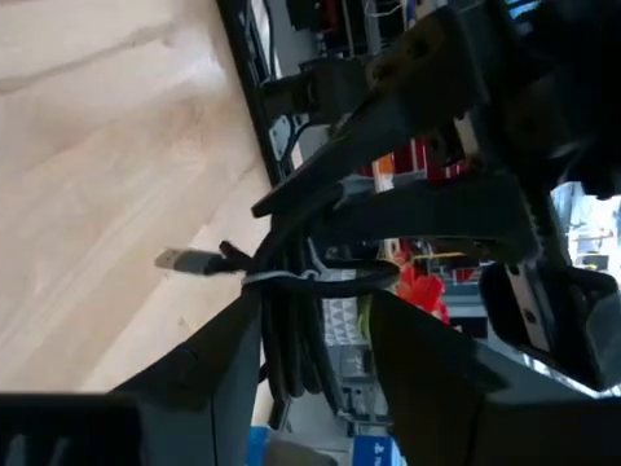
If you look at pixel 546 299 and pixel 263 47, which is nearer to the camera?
pixel 546 299

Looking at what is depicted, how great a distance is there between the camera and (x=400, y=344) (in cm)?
8.5

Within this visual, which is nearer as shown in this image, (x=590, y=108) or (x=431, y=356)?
(x=431, y=356)

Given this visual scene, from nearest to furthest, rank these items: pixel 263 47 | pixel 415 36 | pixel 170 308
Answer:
pixel 415 36
pixel 170 308
pixel 263 47

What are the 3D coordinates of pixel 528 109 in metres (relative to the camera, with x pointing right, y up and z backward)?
(0.067, 0.038, -0.136)

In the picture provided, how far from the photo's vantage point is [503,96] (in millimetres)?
140

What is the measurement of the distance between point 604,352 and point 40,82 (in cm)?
33.5

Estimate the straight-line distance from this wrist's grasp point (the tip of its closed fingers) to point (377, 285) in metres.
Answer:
0.02

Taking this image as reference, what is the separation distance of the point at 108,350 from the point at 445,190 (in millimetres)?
277

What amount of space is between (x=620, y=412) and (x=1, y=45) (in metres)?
0.33

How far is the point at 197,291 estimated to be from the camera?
42.8 cm

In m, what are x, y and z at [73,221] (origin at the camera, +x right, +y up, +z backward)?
(-0.169, 0.008, -0.282)

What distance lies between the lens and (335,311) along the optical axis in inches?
23.32

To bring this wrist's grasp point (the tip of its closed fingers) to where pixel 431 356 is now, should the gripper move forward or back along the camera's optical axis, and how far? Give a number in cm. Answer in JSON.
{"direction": "back", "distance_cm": 3.7}

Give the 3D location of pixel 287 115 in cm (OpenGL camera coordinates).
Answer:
(-3.5, 17.4, -62.4)

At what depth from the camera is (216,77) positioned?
1.688ft

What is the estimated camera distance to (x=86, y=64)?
30.6 cm

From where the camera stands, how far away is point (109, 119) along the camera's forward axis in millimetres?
326

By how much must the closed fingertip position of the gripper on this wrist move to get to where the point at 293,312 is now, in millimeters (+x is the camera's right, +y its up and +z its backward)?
(-5, -4, -11)

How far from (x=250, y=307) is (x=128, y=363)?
0.28 meters

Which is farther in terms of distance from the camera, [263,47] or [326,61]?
[263,47]

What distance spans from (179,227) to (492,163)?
1.065 feet

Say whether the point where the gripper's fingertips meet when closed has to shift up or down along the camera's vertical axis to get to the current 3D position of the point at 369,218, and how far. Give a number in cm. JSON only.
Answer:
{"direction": "up", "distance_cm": 2.4}

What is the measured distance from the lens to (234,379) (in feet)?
0.23

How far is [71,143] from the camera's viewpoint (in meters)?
0.29

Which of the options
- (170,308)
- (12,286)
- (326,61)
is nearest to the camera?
(12,286)

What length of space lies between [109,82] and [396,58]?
27.9 centimetres
